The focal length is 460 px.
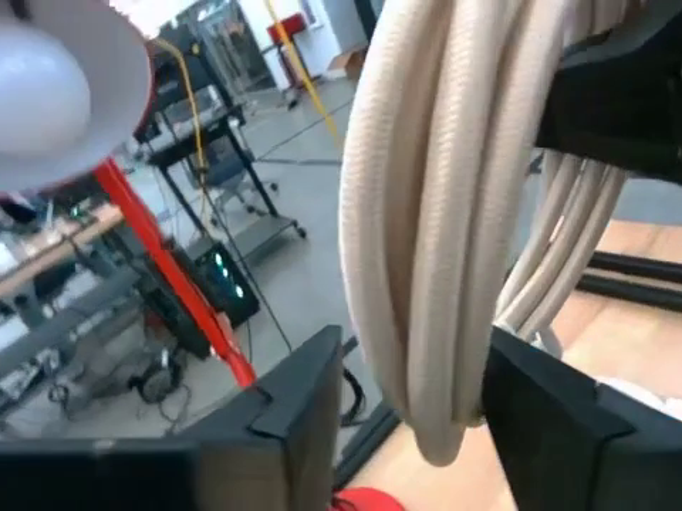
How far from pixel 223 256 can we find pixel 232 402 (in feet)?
8.516

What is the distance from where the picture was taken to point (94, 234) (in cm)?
234.5

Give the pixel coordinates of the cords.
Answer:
(424,242)

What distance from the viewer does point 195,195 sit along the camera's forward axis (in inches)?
135.26

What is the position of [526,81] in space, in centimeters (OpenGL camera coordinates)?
(2.9, 2.8, -7.2)

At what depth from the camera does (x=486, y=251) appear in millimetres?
77

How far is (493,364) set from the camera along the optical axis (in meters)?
0.090

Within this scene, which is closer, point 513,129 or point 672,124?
point 513,129

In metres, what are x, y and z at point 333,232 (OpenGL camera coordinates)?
(-0.052, 0.166, -3.315)

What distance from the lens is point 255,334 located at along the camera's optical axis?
2573 mm

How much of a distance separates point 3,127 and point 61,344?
293.6 cm

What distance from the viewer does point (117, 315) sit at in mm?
2705

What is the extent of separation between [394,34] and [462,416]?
72 millimetres

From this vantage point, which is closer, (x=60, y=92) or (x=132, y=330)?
(x=60, y=92)

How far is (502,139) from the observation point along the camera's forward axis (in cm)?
7.4

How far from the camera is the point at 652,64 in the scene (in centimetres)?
10.9

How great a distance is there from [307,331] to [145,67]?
2.229 meters

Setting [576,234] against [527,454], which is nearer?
[527,454]
